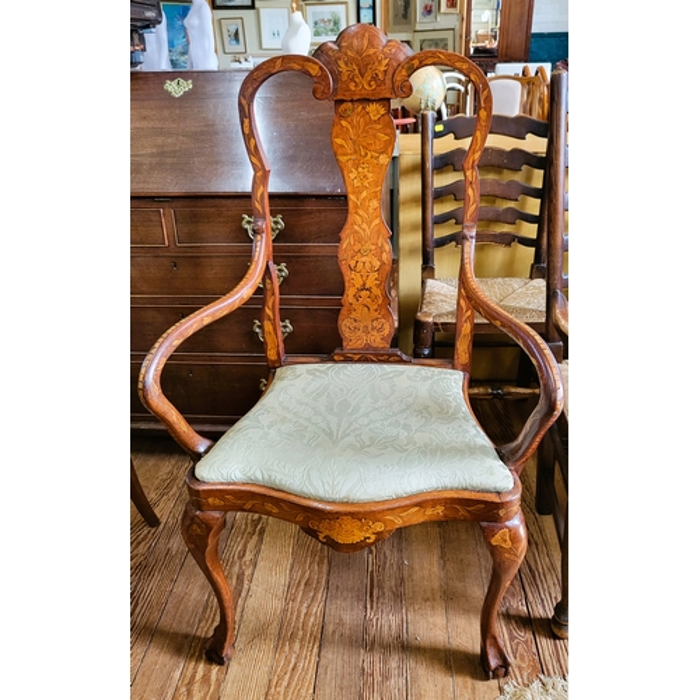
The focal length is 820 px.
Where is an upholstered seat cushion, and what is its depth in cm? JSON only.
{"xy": [360, 436], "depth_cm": 144.4}
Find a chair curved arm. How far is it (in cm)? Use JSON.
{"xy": [534, 353], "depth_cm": 136.6}
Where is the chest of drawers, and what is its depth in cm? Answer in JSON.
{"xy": [220, 240], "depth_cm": 194.9}
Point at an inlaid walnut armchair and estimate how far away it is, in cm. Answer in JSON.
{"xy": [359, 394], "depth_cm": 156.9}
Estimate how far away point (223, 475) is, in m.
1.39
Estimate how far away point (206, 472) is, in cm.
139.5
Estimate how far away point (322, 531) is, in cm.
138.5
